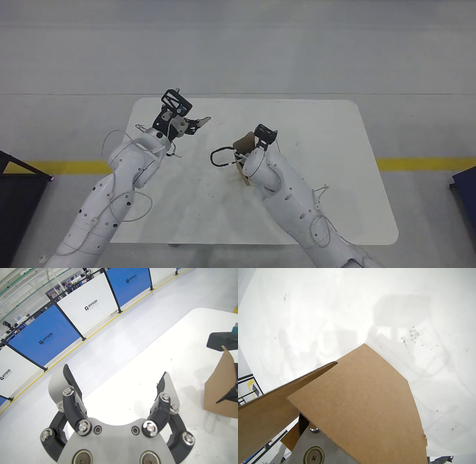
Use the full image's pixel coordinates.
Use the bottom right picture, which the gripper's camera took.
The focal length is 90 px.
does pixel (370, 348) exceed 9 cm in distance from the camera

Yes.

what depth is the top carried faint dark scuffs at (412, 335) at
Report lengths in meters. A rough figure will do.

0.13 m.

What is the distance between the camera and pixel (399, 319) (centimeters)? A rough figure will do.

13 cm.

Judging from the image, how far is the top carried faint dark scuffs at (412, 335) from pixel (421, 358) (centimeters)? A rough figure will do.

4 cm.

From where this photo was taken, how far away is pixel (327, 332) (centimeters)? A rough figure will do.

18 cm.

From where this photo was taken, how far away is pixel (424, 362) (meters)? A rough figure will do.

0.13 m.

